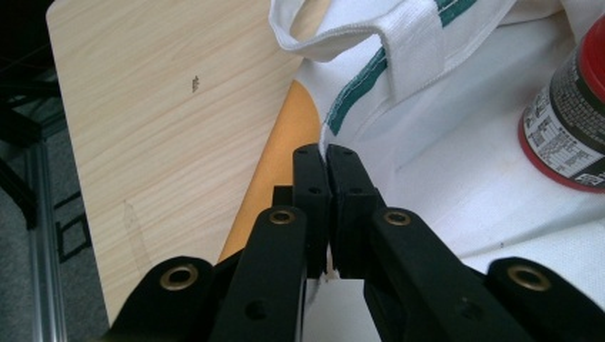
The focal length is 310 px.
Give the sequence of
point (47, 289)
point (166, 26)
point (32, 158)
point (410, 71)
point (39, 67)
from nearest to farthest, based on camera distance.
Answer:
1. point (410, 71)
2. point (166, 26)
3. point (47, 289)
4. point (32, 158)
5. point (39, 67)

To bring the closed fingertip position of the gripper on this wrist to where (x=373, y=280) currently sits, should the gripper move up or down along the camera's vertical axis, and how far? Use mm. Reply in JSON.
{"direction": "down", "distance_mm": 26}

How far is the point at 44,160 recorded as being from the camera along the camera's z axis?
3.512 ft

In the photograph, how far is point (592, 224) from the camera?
0.458 ft

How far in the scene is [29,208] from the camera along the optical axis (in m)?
1.00

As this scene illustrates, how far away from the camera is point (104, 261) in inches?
8.03

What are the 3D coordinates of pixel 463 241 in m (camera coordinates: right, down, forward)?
(0.084, 0.037, 0.161)

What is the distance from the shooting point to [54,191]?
3.339 ft

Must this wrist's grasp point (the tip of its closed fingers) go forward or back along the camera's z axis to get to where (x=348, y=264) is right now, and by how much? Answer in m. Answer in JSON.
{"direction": "back", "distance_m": 0.026}

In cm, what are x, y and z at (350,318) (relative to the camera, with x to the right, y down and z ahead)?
(2.4, 7.4, 15.4)

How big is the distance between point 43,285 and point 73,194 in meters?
0.28

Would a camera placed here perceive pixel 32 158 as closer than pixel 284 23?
No

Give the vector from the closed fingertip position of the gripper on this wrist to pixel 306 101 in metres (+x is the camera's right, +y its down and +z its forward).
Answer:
(-0.008, -0.038, 0.051)

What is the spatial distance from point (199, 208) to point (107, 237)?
0.07m

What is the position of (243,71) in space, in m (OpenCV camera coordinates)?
(-0.046, -0.077, 0.241)

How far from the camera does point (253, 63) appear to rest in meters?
0.24

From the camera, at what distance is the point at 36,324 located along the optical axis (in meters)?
0.85

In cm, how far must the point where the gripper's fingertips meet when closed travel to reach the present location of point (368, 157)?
7.4

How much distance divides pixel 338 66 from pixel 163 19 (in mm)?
205

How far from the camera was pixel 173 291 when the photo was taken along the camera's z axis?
0.06 metres

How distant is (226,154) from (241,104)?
0.134 feet

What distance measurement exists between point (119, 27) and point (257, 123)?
0.19 metres

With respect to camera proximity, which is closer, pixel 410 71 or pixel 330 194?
pixel 330 194

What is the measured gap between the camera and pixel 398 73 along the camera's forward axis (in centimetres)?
10.0

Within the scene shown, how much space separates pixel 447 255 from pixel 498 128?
0.15 metres

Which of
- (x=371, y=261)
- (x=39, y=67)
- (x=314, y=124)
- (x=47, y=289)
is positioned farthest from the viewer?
(x=39, y=67)
